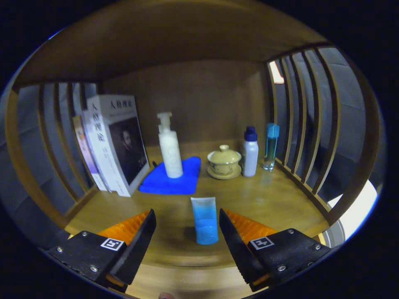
The depth of the blue cap seen at [250, 134] exceeds that of the wooden countertop seen at [274, 199] by 58 millimetres.
The actual distance between the wooden countertop seen at [274, 199] and the saucer seen at [224, 176] is close to 133 millimetres.
In this image, the depth of the blue cloth seen at [174, 182] is roughly 292 millimetres.
The z-distance from the camera to the saucer seen at [224, 176] is 315 millimetres.
The distance between the lens and the spot at pixel [180, 236] is 172 millimetres.
Measured from the camera, the wooden back panel seen at [203, 95] sits behind the white pump bottle seen at [170, 147] by 55 millimetres.
Relative to the camera, the spot at pixel [294, 170] sits at a depth of 274 millimetres.
The camera depth at the spot at pixel [282, 155] is 332 millimetres.
